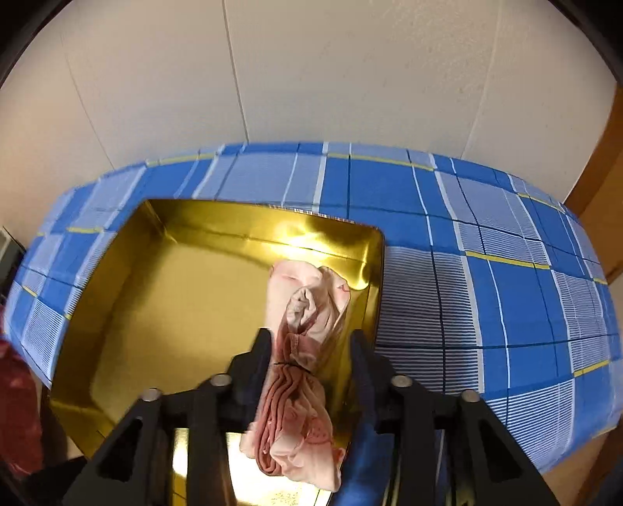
Operator: The spot at pixel <122, 294> is how far from the camera?
A. 0.108 meters B. 0.222 meters
Robot: B.
Operator: Find the depth of the spot at pixel <218, 103>.
A. 0.173 meters B. 0.054 meters C. 0.096 meters D. 0.310 meters
Robot: D.
Operator: how about the spot at pixel <121, 265>, is it farther than 0.5 meters from the camera
A. Yes B. No
Robot: B.
Operator: how far apart the spot at pixel <159, 175> and the spot at pixel <122, 294>
A. 0.518 meters B. 1.128 meters C. 0.110 meters D. 0.238 meters
Robot: D.
